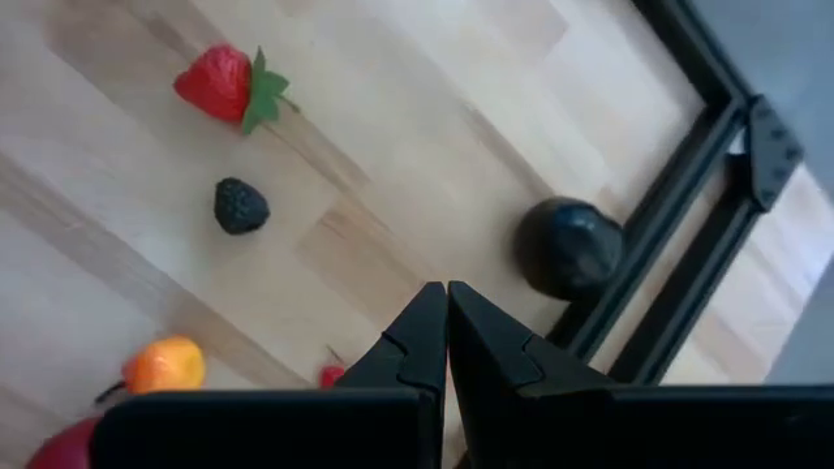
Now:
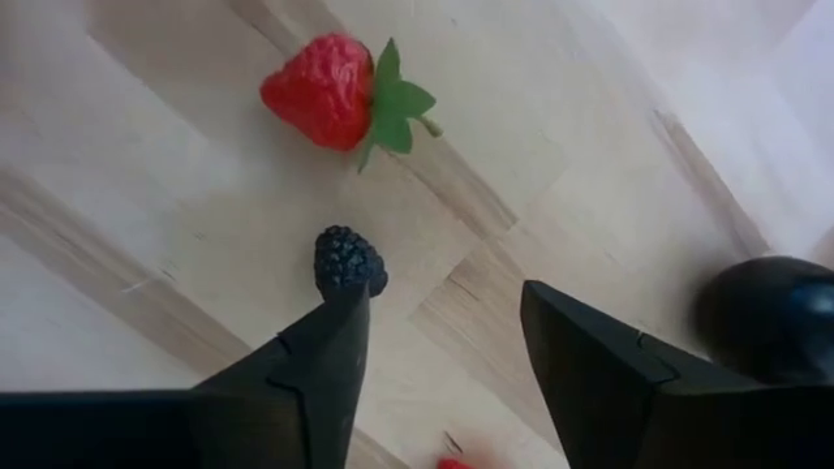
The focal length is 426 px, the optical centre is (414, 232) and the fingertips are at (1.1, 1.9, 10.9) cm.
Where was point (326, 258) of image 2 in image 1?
[222, 195]
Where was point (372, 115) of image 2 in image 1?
[250, 97]
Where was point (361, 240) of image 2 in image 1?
[249, 187]
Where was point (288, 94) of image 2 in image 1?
[191, 84]
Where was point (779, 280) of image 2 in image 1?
[553, 208]
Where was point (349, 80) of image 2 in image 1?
[231, 69]
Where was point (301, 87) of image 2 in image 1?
[200, 76]
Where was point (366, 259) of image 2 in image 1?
[253, 200]
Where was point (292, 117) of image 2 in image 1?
[194, 100]
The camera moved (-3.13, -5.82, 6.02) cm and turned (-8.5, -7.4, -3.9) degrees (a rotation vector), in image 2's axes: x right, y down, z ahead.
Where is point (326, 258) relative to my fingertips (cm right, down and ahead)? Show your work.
Same point in image 1: (222, 195)
Lens distortion: small
With the camera's turn undone = (222, 195) rotated by (8.5, 7.4, 3.9) degrees = (286, 122)
Shift in y = 122 - 258 = -136 px
Pixels from centre = 122 - 232 = -110 px
Depth = (focal length * move down - pixels from centre * move ahead) / shift = (426 * (-5.82) - (-110) * 6.02) / (-136) = (-2479.32 - (-662.2)) / (-136) = -1817.12 / (-136) = 13.4 cm
Right of the camera = (x - centre x) * depth / focal length = (326 - 414) * 13.4 / 426 = -2.8 cm
Down from the camera = (y - centre y) * depth / focal length = (258 - 232) * 13.4 / 426 = 0.8 cm
Offset = (right, down, depth) - fingertips = (-2.8, 0.8, 13.4) - (1.1, 1.9, 10.9) = (-3.9, -1.1, 2.5) cm
Is that point where the fingertips would close? no
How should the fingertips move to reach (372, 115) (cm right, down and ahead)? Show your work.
Same point in image 1: (250, 97)
Lens distortion: small
With the camera's turn undone = (250, 97) rotated by (8.5, 7.4, 3.9) degrees = (314, 21)
Shift in y = 21 - 115 = -94 px
Pixels from centre = 21 - 232 = -211 px
Depth = (focal length * move down - pixels from centre * move ahead) / shift = (426 * (-5.82) - (-211) * 6.02) / (-94) = (-2479.32 - (-1270.22)) / (-94) = -1209.1 / (-94) = 12.9 cm
Right of the camera = (x - centre x) * depth / focal length = (372 - 414) * 12.9 / 426 = -1.3 cm
Down from the camera = (y - centre y) * depth / focal length = (115 - 232) * 12.9 / 426 = -3.5 cm
Offset = (right, down, depth) - fingertips = (-1.3, -3.5, 12.9) - (1.1, 1.9, 10.9) = (-2.4, -5.4, 2.0) cm
Is that point where the fingertips would close? no
